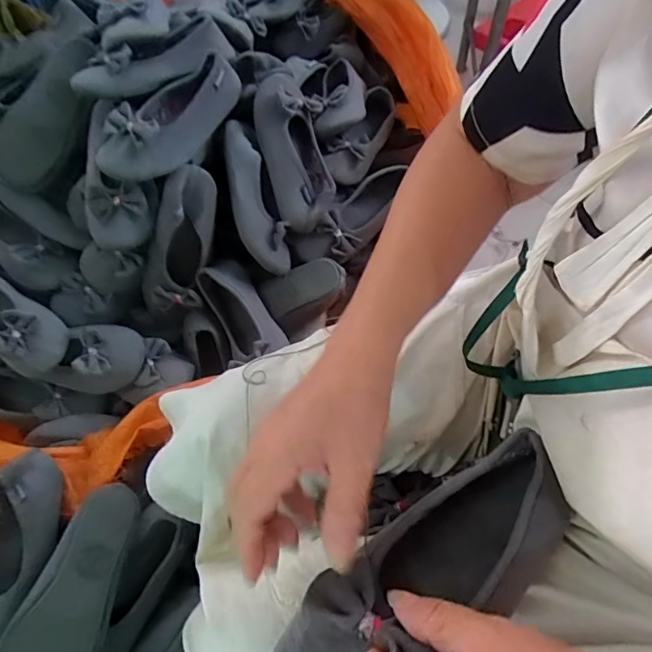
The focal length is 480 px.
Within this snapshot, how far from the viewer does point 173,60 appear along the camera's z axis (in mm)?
724

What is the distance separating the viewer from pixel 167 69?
2.373 feet

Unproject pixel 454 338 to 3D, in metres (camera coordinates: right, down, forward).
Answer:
(0.109, 0.011, 0.409)

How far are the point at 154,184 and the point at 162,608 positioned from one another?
1.861ft

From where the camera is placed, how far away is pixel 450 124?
0.358 meters

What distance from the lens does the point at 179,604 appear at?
60.5 cm

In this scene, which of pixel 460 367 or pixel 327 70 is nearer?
pixel 460 367

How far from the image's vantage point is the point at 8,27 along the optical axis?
1272mm

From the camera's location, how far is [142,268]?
72.8 cm

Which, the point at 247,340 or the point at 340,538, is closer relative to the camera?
the point at 340,538

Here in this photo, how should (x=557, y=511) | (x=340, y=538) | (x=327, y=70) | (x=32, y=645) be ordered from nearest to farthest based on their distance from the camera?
(x=340, y=538), (x=557, y=511), (x=32, y=645), (x=327, y=70)

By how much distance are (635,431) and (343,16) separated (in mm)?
953

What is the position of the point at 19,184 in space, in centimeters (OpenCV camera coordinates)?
(-50.0, -23.1, 78.5)

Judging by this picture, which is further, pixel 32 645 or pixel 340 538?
pixel 32 645

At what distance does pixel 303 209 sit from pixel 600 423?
0.539 metres

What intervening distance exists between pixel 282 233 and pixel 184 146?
0.186 meters

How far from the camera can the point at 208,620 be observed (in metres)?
0.331

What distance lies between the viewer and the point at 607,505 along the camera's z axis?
0.826ft

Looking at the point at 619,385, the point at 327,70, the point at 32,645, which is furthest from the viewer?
the point at 327,70

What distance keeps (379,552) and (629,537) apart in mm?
138

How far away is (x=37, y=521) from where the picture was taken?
0.590 m

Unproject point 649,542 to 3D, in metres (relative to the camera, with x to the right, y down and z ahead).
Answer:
(0.149, 0.100, 0.223)

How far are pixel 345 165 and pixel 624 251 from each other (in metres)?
0.623
